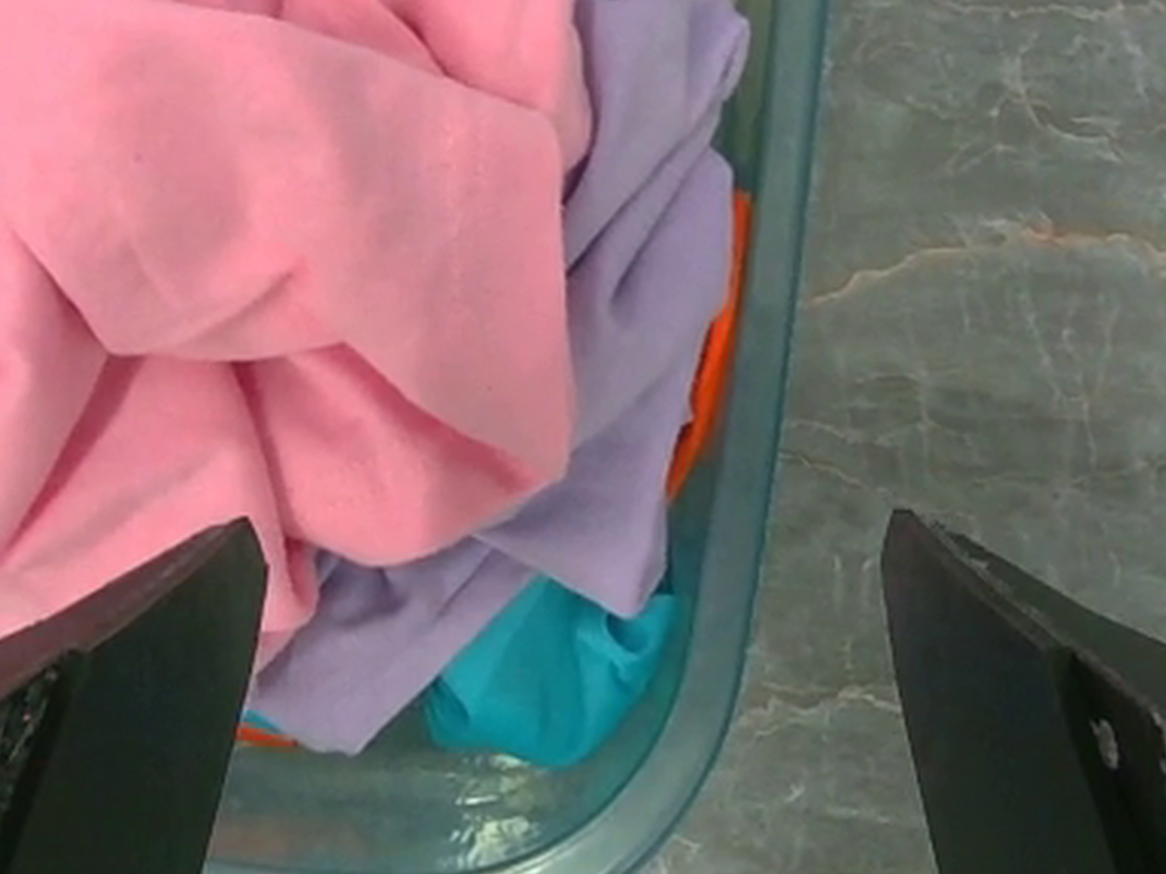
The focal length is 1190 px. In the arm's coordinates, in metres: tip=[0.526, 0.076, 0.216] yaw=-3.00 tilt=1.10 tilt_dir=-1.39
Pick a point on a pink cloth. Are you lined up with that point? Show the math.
Pink cloth: pixel (95, 153)
Going straight down, the gripper lands at: (620, 597)
Gap right in the picture: about -0.073 m
Gap up in the picture: about 0.061 m
Picture right, in the arm's axes = (cos(yaw), sin(yaw)) = (cos(-3.00), sin(-3.00)) = (-0.990, -0.141)
Picture up, in the arm's axes = (-sin(yaw), cos(yaw)) = (0.141, -0.990)
Move = gap right * picture right + gap up * picture up = -0.073 * (-0.990, -0.141) + 0.061 * (0.141, -0.990) = (0.081, -0.050) m
Goal = tip + move = (0.526, 0.076) + (0.081, -0.050) = (0.607, 0.026) m
Distance to move = sqrt(0.081^2 + (-0.050)^2) = 0.095 m
Lined up (within 0.02 m)? 0.095 >= 0.02, so no
